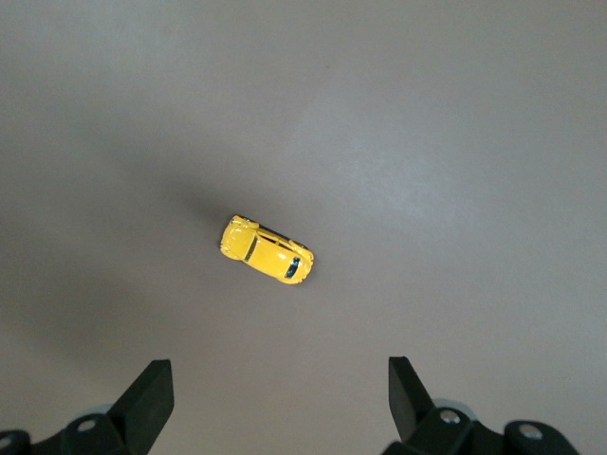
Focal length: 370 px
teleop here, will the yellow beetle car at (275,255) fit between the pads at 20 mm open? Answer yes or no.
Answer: No
